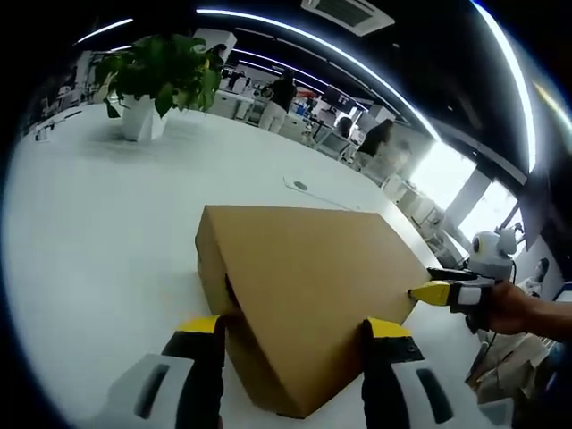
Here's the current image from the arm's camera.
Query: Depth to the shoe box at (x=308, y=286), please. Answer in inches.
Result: 4.6 in
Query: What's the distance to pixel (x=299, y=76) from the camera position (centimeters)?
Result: 400.7 cm
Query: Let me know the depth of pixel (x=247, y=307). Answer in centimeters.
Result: 9.0 cm
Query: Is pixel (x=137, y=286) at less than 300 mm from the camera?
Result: yes
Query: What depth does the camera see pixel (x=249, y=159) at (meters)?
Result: 0.482 m
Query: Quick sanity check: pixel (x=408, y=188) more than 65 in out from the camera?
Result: yes
